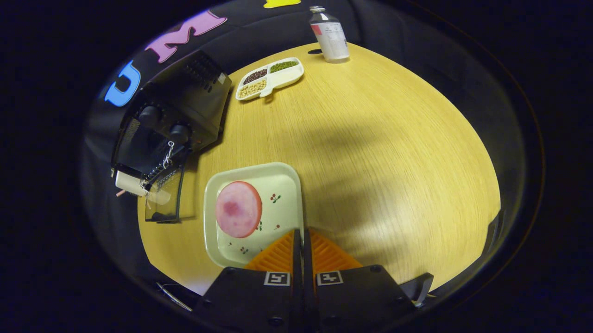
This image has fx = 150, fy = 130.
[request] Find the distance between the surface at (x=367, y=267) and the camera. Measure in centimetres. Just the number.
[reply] 6.5
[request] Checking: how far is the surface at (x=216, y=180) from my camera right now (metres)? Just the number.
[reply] 0.201
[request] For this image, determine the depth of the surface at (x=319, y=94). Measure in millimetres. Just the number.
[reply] 221
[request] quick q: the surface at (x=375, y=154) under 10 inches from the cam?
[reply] Yes
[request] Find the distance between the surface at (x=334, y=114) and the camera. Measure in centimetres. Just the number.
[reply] 19.6
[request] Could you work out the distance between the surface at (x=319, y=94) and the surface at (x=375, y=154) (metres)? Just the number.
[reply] 0.150
